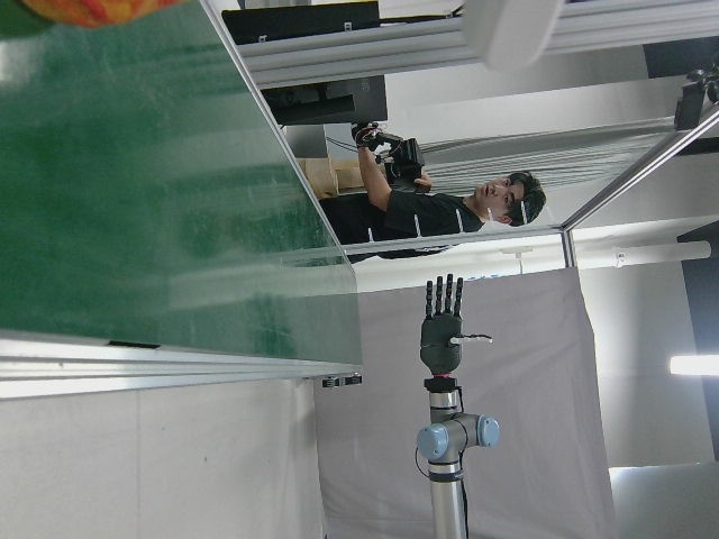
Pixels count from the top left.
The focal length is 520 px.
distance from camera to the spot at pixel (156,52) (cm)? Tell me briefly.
Around 27.9 centimeters.
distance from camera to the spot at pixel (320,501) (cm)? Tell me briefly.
169.3 centimeters.
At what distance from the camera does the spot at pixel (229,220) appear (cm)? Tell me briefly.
Maybe 38.2 centimeters.
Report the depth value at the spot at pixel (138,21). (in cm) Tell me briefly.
Close to 26.2 centimeters.
